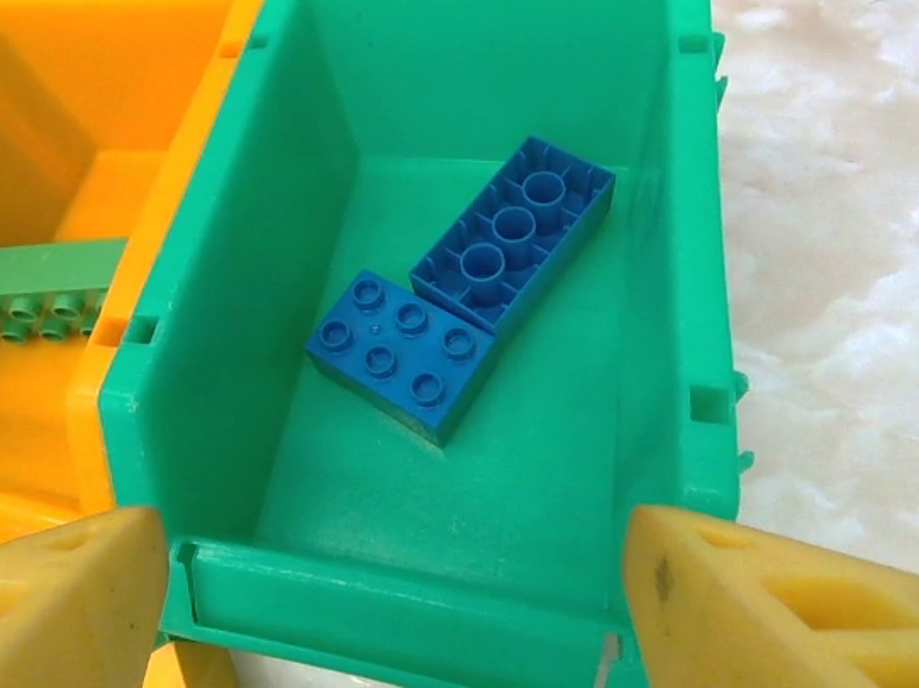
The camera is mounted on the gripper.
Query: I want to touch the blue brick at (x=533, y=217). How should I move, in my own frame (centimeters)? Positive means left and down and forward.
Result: (-4.3, -0.3, 12.5)
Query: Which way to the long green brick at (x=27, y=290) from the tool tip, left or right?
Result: left
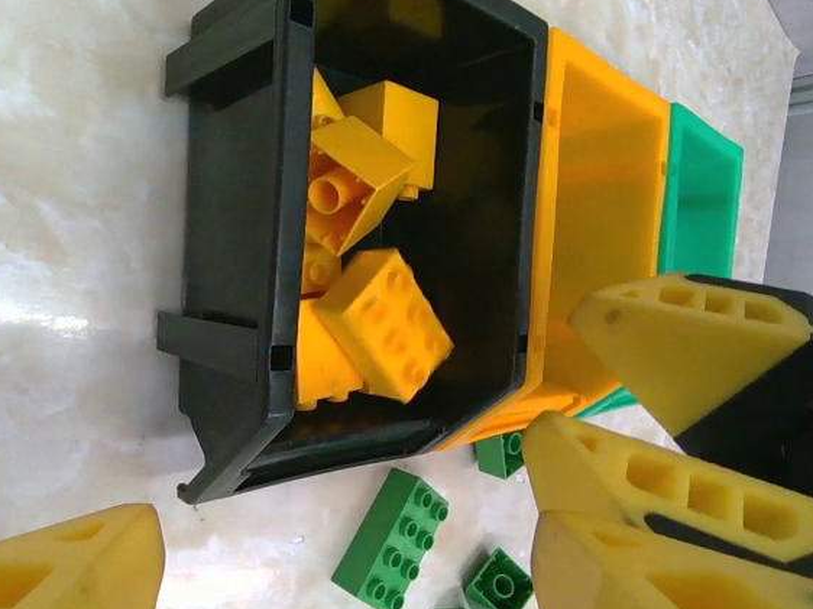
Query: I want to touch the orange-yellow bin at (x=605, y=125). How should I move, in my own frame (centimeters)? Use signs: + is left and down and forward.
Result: (-13.3, -3.8, 24.1)
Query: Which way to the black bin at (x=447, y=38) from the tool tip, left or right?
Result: right
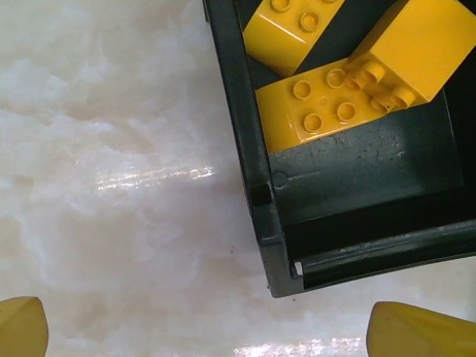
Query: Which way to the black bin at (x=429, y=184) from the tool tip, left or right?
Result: right
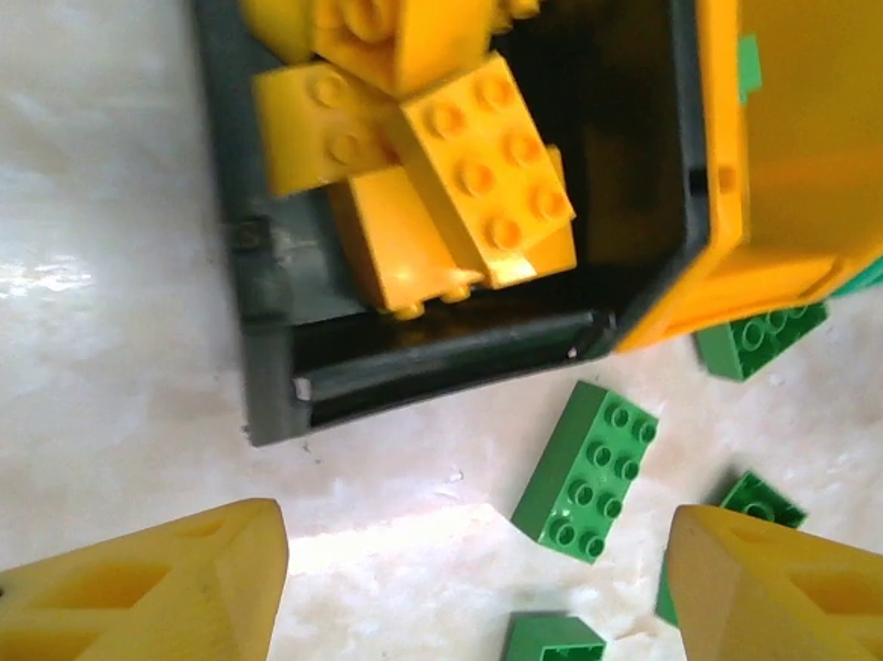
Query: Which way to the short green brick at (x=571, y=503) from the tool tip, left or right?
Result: right
